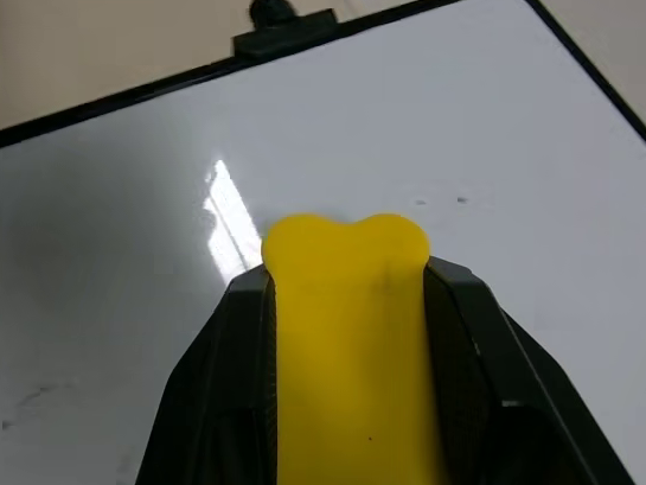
the spot at (442, 294) distance from lens - 83 mm
the spot at (332, 423) depth (from camera) - 83 mm
closer to viewer the spot at (258, 394) vs the spot at (299, 288) - The spot at (258, 394)
distance camera to the spot at (389, 222) - 101 mm
front-most of the spot at (159, 444), the spot at (403, 409) - The spot at (159, 444)
